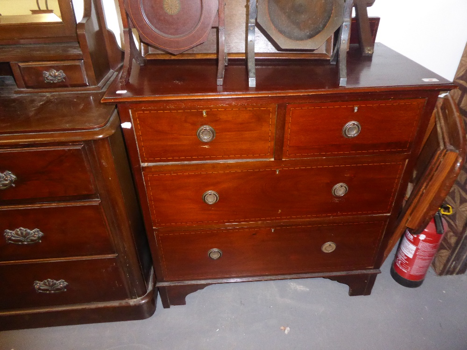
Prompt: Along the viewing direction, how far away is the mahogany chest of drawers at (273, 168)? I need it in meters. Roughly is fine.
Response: 1.5 m

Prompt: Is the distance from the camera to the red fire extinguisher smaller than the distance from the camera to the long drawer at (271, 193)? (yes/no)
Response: no

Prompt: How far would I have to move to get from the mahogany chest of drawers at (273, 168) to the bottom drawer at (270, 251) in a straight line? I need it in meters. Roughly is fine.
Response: 0.4 m

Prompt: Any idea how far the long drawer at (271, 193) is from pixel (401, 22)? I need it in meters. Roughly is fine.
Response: 1.0 m

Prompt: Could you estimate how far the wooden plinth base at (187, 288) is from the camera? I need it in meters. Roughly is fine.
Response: 1.8 m

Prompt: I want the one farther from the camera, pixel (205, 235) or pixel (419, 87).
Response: pixel (205, 235)

